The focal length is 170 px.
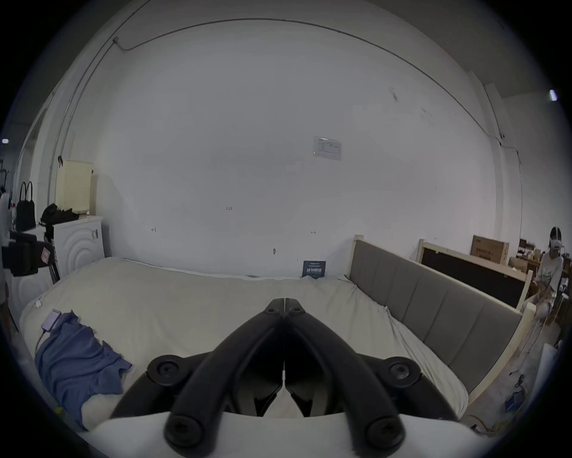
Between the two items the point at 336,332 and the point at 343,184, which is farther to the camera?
the point at 343,184

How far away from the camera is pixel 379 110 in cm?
113.9

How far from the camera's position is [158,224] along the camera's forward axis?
1.073 meters

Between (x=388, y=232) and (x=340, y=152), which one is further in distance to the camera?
(x=388, y=232)

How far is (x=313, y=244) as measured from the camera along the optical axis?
1227 millimetres

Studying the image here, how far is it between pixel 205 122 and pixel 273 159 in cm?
61.8

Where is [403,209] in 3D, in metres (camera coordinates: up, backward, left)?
(0.177, -1.285, -1.061)

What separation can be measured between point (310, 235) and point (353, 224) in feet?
1.174

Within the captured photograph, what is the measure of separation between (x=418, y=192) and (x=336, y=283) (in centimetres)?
120.5

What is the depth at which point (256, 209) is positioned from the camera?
45.21 inches

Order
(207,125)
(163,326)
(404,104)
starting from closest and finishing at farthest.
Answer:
(163,326) < (207,125) < (404,104)

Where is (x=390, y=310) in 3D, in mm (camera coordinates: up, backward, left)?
(-398, -667, -511)

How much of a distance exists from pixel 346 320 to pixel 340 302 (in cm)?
16.2

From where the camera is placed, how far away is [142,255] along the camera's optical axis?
1.080 meters

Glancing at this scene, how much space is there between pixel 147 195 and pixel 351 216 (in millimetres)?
1628

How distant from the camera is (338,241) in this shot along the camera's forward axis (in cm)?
124.6

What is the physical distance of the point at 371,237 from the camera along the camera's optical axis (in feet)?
4.186

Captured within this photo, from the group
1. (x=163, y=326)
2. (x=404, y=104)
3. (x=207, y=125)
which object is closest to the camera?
(x=163, y=326)

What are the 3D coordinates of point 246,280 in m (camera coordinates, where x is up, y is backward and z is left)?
(-0.330, -1.045, 0.258)

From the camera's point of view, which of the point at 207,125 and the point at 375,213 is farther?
the point at 375,213

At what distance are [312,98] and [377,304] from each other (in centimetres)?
149.3

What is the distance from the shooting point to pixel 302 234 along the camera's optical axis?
1.208 meters

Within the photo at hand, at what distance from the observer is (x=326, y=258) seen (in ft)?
4.113
